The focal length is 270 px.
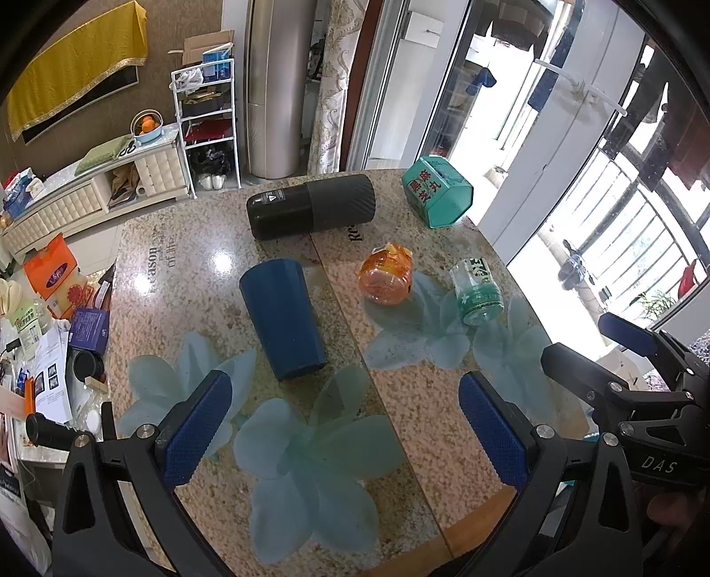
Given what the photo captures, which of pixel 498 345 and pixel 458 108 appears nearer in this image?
pixel 498 345

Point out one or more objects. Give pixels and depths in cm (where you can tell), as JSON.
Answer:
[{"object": "cluttered side table", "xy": [49, 337]}, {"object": "clear green bottle", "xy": [477, 291]}, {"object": "teal hexagonal tin", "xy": [437, 192], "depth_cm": 39.7}, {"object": "granite table", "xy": [421, 417], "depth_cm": 28.8}, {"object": "orange jar", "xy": [386, 280], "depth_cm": 31.5}, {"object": "black cylinder", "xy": [310, 207], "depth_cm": 35.1}]

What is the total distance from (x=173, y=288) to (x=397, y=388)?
32.2cm

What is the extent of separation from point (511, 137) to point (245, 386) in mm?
2748

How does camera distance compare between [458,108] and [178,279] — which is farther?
[458,108]

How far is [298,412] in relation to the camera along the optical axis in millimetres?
271

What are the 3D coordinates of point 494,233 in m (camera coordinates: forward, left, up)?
(0.788, -0.475, 0.203)

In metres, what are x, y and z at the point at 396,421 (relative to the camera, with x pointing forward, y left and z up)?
(0.282, -0.053, -0.143)

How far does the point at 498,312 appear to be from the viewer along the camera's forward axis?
13.22 inches

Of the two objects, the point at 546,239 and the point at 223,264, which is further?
the point at 546,239

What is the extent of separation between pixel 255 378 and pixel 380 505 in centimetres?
19.9

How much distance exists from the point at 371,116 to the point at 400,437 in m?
1.661

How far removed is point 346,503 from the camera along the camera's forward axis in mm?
225

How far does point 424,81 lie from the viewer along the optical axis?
47.78 inches

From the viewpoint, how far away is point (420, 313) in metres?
0.364

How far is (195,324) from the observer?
0.301 meters

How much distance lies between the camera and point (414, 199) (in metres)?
0.444

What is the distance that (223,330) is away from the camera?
305mm
